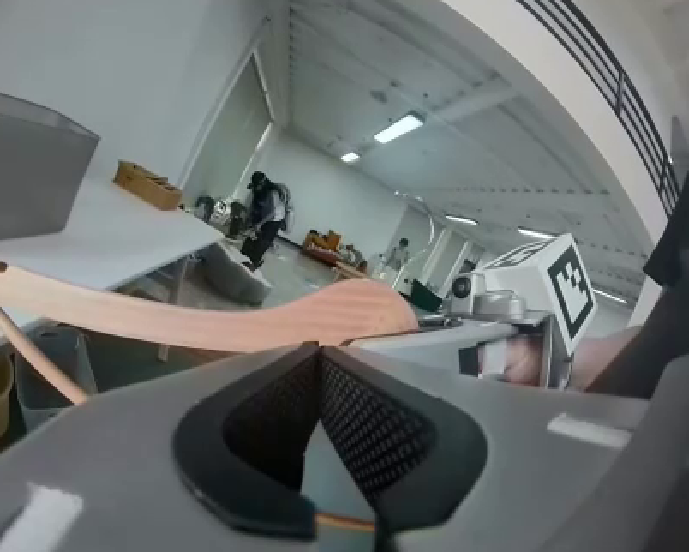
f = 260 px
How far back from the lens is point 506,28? 96.4 cm.
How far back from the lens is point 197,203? 327.2 cm.
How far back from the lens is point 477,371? 13.7 cm.
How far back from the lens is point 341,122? 383.9 cm.
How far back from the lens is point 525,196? 340.3 cm.
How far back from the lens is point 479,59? 147.5 cm.
